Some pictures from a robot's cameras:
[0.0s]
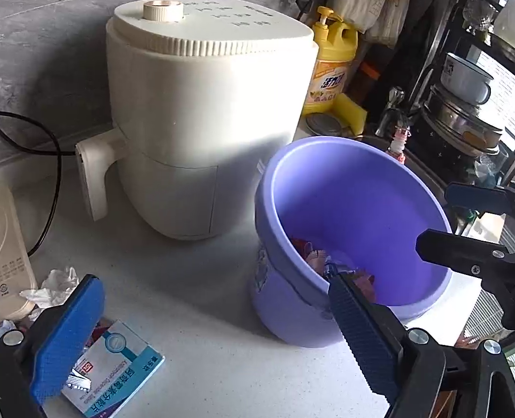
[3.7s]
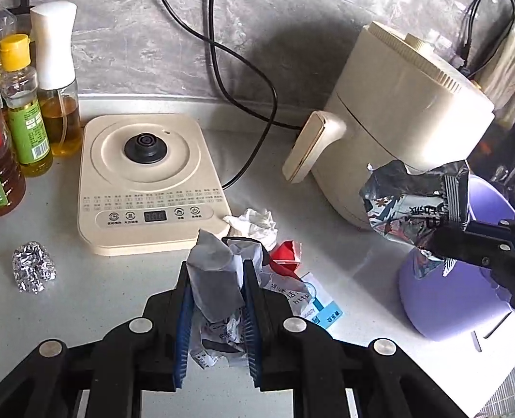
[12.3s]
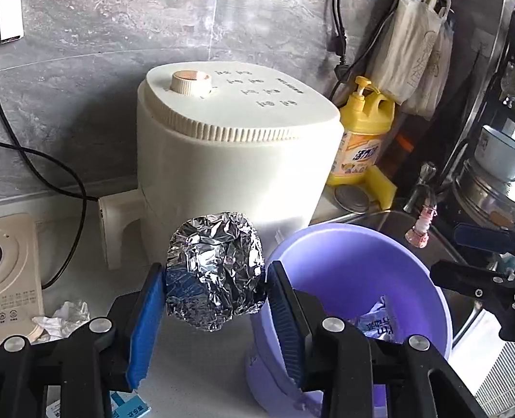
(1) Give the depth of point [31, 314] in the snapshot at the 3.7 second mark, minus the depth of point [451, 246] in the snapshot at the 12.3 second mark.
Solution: -35.5 cm
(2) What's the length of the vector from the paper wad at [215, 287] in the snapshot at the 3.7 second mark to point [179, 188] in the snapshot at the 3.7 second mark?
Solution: 24.6 cm
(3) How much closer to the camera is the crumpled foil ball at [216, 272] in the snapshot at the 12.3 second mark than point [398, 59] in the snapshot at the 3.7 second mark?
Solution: 16.8 cm
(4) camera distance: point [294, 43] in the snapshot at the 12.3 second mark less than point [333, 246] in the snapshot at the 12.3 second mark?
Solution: no
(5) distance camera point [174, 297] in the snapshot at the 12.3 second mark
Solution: 11.1 cm
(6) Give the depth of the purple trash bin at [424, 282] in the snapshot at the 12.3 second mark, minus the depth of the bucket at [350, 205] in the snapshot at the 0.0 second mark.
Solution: -7.5 cm
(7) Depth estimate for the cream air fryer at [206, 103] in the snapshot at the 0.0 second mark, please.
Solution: 22.2 cm
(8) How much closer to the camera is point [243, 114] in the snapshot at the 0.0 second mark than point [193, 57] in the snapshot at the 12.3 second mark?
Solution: 12.4 cm
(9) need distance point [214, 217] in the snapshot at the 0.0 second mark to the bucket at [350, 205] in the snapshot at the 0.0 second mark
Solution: 16.1 cm
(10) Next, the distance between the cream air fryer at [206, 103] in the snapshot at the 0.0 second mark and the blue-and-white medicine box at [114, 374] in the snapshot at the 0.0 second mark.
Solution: 26.1 cm
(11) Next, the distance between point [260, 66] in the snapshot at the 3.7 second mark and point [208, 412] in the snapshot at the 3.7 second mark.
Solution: 44.6 cm
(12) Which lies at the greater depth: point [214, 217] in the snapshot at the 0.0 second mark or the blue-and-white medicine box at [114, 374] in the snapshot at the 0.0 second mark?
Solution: point [214, 217] in the snapshot at the 0.0 second mark
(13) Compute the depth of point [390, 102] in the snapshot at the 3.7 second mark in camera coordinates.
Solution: 30.5 cm
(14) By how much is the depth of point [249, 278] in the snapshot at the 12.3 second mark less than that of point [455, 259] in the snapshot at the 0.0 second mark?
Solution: 2.2 cm
